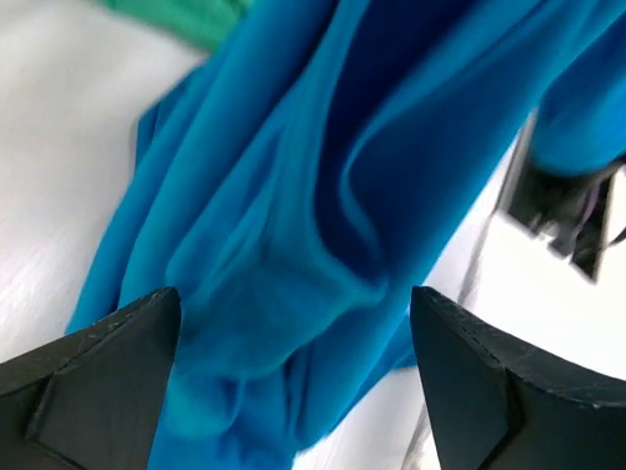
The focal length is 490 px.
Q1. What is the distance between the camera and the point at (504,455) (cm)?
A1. 7.8 centimeters

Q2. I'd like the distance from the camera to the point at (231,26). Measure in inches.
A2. 16.0 inches

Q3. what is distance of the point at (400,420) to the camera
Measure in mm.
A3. 338 millimeters

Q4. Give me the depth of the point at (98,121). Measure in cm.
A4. 34.5 centimeters

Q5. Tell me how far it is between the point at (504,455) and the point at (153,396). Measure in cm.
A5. 8.6 centimeters

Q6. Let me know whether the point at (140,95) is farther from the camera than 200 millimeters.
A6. yep

